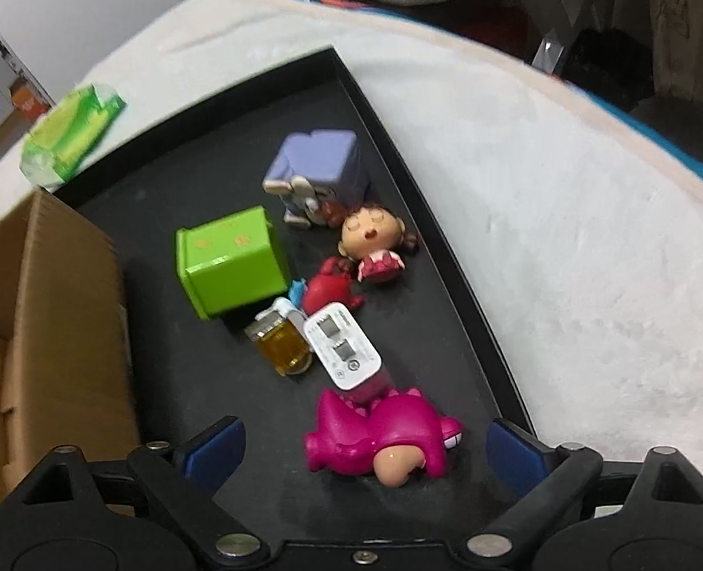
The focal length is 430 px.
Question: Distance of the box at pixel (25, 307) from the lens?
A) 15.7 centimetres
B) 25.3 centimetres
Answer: A

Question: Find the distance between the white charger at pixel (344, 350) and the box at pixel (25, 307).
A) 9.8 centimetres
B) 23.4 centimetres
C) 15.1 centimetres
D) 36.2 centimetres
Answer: C

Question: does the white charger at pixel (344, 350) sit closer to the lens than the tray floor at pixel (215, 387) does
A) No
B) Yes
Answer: B

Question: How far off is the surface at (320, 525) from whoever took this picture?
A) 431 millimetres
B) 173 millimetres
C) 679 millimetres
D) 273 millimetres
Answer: B

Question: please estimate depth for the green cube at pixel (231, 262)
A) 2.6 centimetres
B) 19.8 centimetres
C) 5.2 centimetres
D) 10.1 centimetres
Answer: B

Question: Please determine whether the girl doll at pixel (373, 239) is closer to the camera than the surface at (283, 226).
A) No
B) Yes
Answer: B

